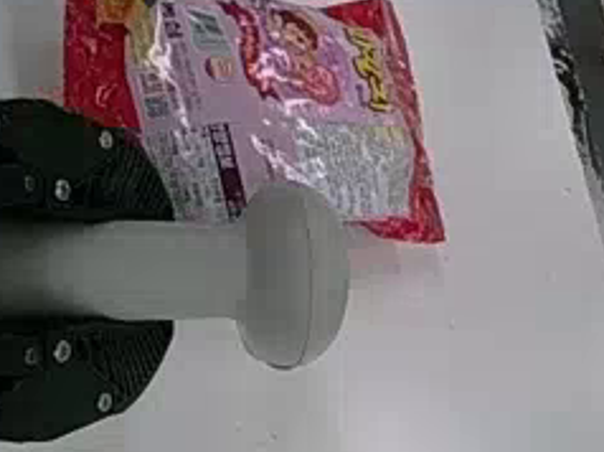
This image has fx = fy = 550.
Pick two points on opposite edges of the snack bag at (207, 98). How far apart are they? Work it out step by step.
True span ≈ 21.0 cm
Edges: (67, 86), (416, 117)
Span in the image = √((416 − 67)² + (117 − 86)²) = 350 px
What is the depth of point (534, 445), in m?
0.431
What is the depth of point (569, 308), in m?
0.492
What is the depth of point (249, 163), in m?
0.275
